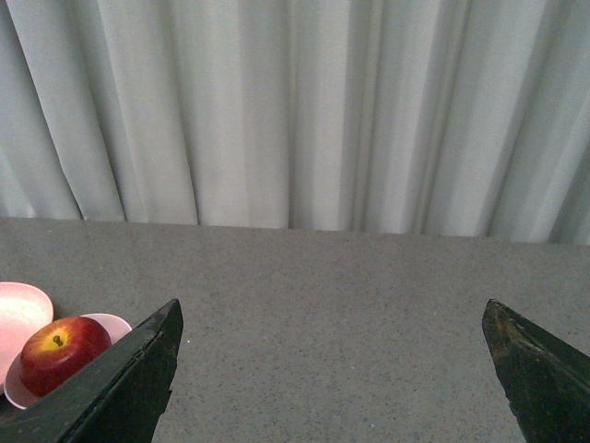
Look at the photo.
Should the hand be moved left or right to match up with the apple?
I'm going with left.
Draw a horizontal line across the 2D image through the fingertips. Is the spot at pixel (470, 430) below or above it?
In the 2D image, the spot at pixel (470, 430) is below the fingertips.
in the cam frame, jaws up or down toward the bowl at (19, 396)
Nudge it down.
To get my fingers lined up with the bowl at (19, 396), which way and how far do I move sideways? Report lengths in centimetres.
For the bowl at (19, 396): 27.4 cm left.
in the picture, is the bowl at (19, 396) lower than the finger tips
Yes.
